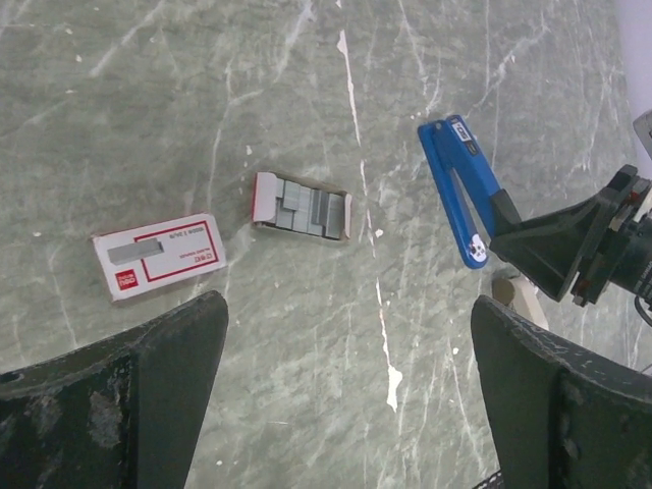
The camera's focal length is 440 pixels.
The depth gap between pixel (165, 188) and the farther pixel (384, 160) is 10.2cm.
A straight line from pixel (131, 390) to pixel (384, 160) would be 32.9cm long.
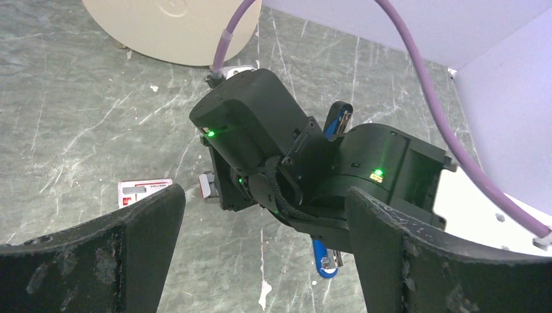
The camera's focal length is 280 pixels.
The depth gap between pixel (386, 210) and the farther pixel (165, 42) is 32.3cm.
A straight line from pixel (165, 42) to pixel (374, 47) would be 53.9cm long.
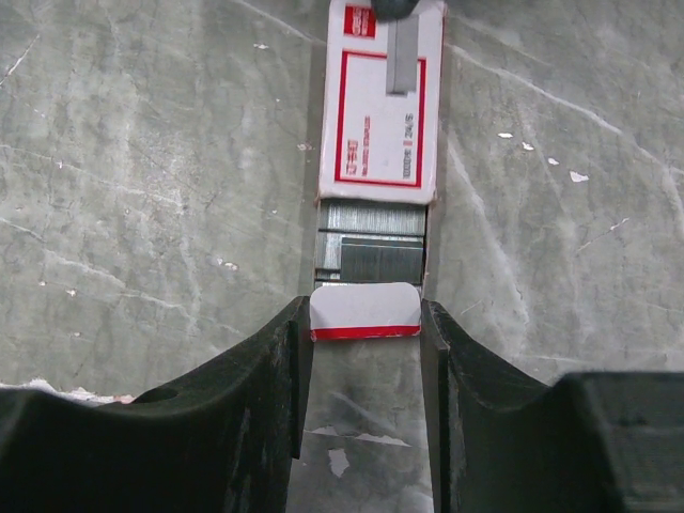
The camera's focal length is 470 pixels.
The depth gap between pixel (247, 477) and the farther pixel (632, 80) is 8.5cm.
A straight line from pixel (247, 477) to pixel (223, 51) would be 13.9cm long.
